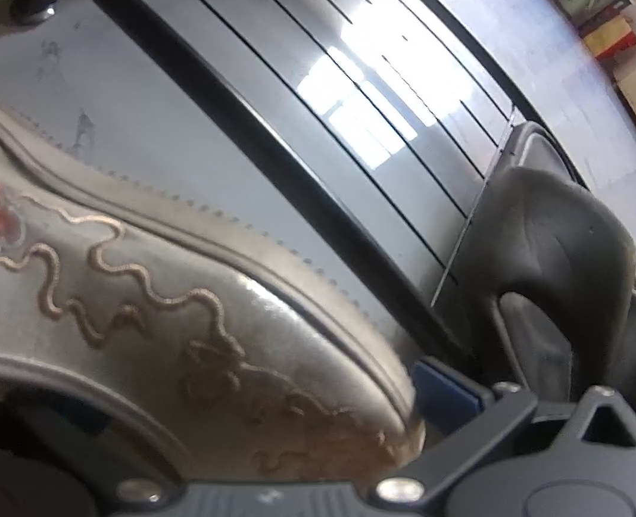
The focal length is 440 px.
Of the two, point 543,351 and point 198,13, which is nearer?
point 543,351

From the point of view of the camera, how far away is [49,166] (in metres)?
0.108

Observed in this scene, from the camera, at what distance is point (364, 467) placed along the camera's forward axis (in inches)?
4.55

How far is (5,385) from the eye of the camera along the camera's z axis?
0.260 ft

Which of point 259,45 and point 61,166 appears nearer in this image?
point 61,166

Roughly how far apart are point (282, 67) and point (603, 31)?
257.3 centimetres

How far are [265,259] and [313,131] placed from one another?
174mm

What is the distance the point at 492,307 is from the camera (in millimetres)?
195

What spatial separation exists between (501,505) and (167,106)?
0.222 meters

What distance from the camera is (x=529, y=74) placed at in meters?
0.674

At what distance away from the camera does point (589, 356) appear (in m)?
0.200

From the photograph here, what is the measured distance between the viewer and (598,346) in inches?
7.91

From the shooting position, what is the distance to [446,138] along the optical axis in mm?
361

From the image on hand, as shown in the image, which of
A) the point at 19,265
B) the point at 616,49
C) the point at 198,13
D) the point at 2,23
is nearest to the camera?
the point at 19,265

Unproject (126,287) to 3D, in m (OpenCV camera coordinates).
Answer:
(-0.044, 0.007, 0.095)

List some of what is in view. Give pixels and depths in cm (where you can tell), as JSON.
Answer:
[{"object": "black wire shoe rack", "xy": [324, 102]}, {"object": "beige embroidered shoe", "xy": [68, 243], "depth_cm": 9.4}]

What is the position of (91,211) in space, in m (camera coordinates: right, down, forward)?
(-0.058, -0.012, 0.102)

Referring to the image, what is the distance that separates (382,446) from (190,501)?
0.072 metres
